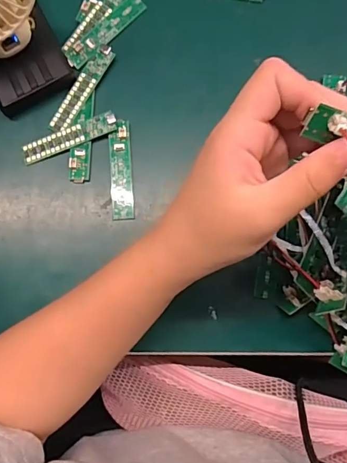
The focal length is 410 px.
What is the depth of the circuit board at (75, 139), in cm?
34.7
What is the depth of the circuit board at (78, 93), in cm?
35.5
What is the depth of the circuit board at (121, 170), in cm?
34.2
